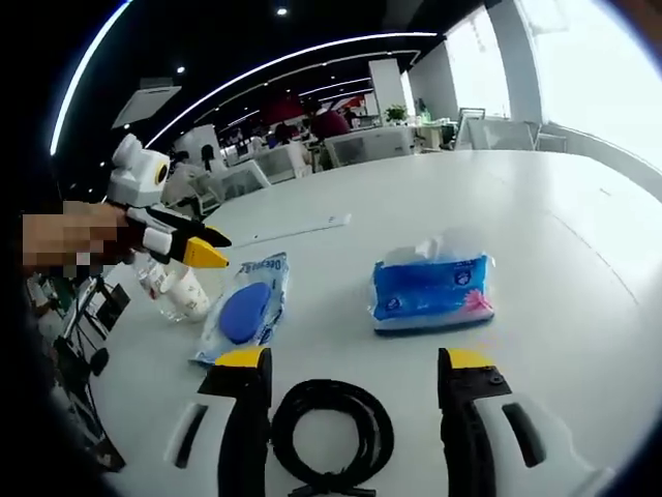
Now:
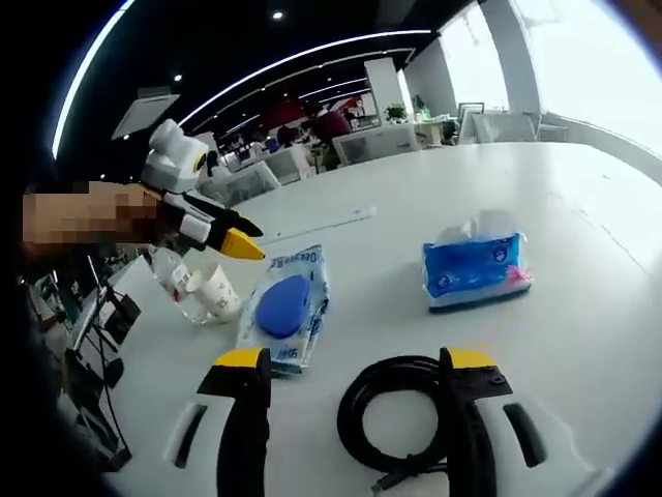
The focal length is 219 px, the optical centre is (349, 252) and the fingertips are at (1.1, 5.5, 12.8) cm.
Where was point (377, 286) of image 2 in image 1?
[332, 300]
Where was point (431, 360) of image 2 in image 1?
[350, 384]
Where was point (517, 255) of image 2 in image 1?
[483, 278]
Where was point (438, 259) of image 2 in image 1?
[388, 280]
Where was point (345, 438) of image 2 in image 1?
[278, 450]
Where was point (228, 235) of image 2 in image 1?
[189, 245]
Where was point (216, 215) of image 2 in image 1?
[179, 227]
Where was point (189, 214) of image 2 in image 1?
[151, 227]
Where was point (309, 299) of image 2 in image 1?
[267, 308]
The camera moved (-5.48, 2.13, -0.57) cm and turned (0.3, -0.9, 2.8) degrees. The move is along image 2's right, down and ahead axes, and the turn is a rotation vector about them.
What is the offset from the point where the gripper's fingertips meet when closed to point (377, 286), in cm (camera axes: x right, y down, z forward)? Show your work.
In image 1: (332, 300)
Lens distortion: small
Corrected for the turn = (332, 300) rotated by (-0.3, 0.9, -2.8) degrees = (338, 302)
Parallax in x = 338 - 377 = -39 px
Pixels from centre = 338 - 349 = -11 px
Depth = (focal length * move right - pixels from centre * move ahead) / parallax = (219 * (-5.48) - (-11) * (-0.57)) / (-39) = (-1200.12 - 6.27) / (-39) = -1206.39 / (-39) = 30.9 cm
Right of the camera = (x - centre x) * depth / focal length = (377 - 349) * 30.9 / 219 = 4.0 cm
Down from the camera = (y - centre y) * depth / focal length = (286 - 252) * 30.9 / 219 = 4.8 cm
Offset = (right, down, depth) - fingertips = (4.0, 4.8, 30.9) - (1.1, 5.5, 12.8) = (2.9, -0.7, 18.1) cm
If I closed now, would that point be between the fingertips? no
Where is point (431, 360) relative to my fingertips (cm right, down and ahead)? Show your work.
In image 1: (350, 384)
Lens distortion: too large to triangulate
Estimated depth ≈ 17.7 cm
Right of the camera ≈ 7.7 cm
Down from the camera ≈ 10.2 cm
Offset = (right, down, depth) - fingertips = (7.7, 10.2, 17.7) - (1.1, 5.5, 12.8) = (6.6, 4.7, 4.9) cm
If I closed now, would that point be between the fingertips? no
